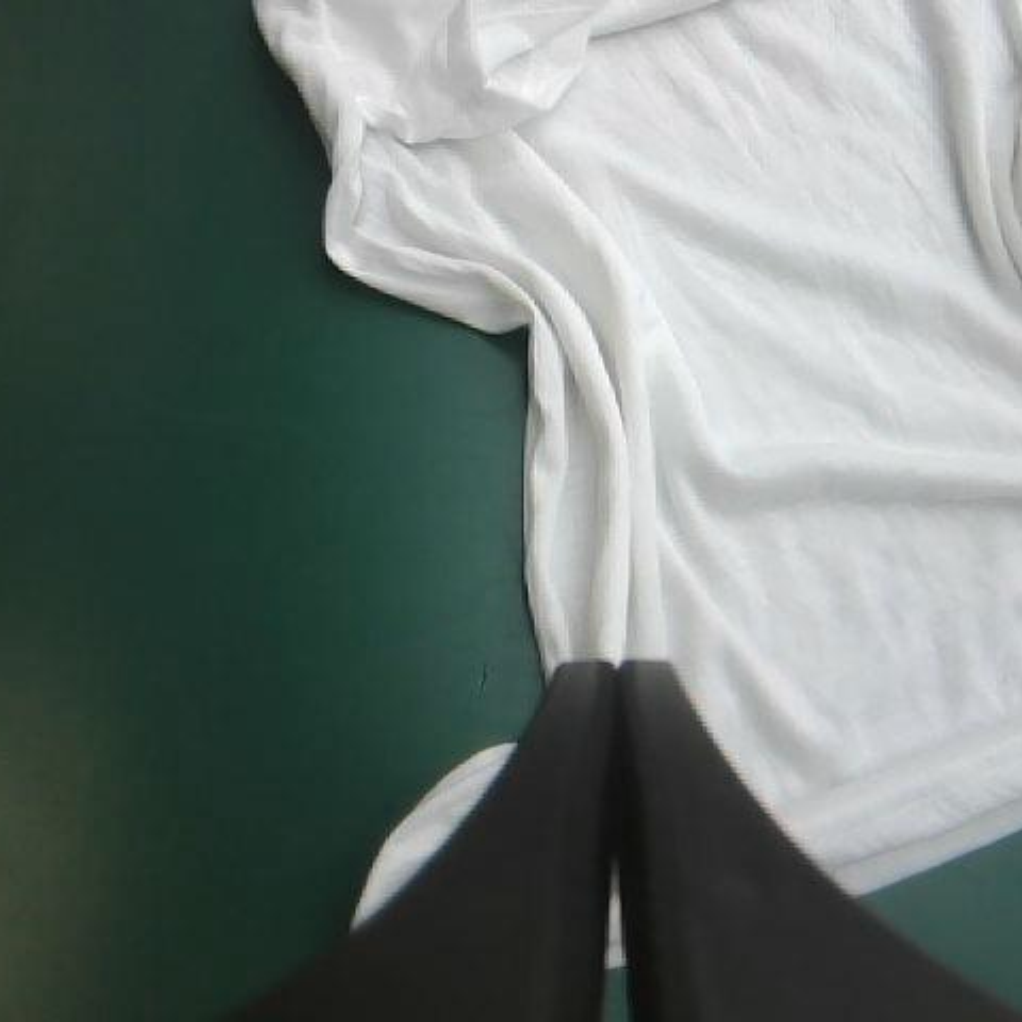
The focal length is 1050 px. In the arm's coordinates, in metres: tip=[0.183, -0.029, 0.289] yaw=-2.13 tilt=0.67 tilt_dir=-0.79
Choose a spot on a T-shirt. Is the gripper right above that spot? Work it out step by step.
T-shirt: pixel (856, 426)
Where the gripper would land: (496, 762)
Offset right in the image ≈ 0.132 m
Offset up in the image ≈ 0.115 m
Image right, in the arm's axes = (cos(yaw), sin(yaw)) = (cos(-2.13), sin(-2.13)) = (-0.531, -0.848)
Image up, in the arm's axes = (-sin(yaw), cos(yaw)) = (0.848, -0.531)
Move = offset right * image right + offset up * image up = 0.132 * (-0.531, -0.848) + 0.115 * (0.848, -0.531) = (0.027, -0.173) m
Target = tip + move = (0.183, -0.029) + (0.027, -0.173) = (0.210, -0.202) m
Length of the move = sqrt(0.027^2 + (-0.173)^2) = 0.175 m
Lined up (within 0.02 m)? 0.175 >= 0.02, so no
